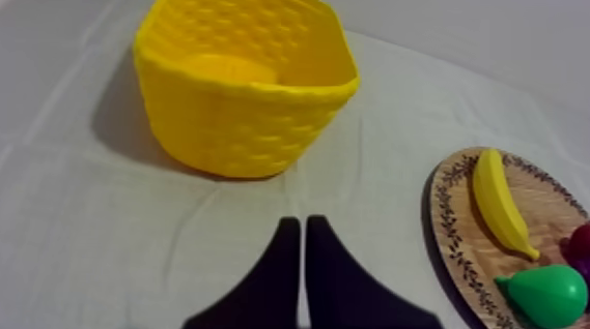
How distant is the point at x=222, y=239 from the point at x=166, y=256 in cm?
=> About 5.0 centimeters.
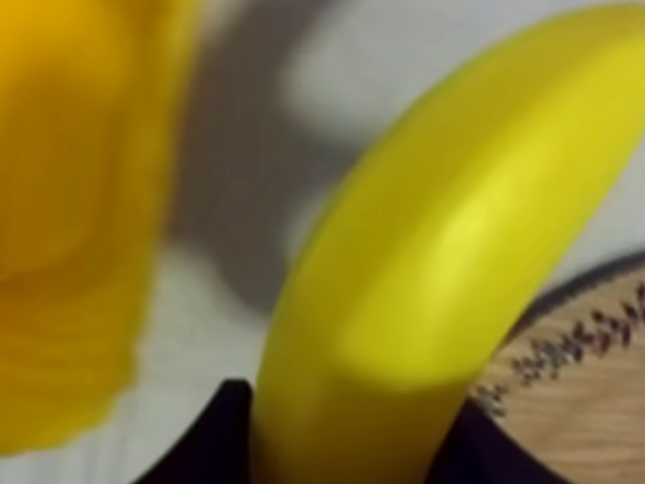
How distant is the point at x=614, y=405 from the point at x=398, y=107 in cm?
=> About 18.1 centimeters.
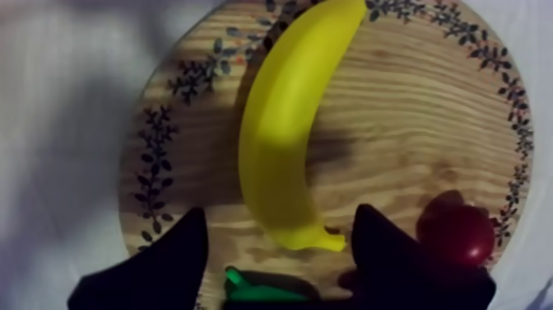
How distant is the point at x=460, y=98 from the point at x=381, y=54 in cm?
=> About 7.1 centimeters.
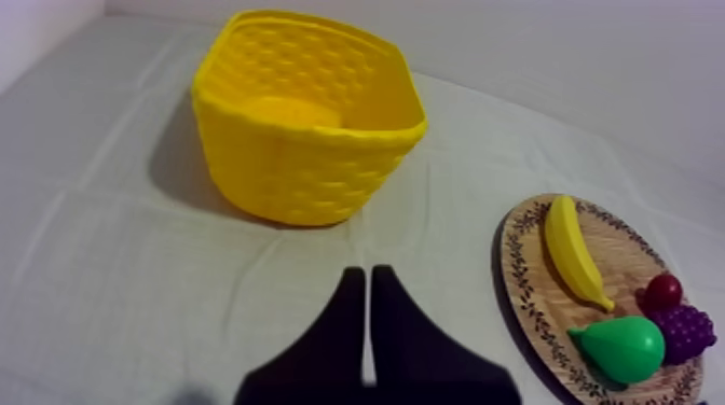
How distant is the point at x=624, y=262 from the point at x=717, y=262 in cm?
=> About 34.4 centimeters.
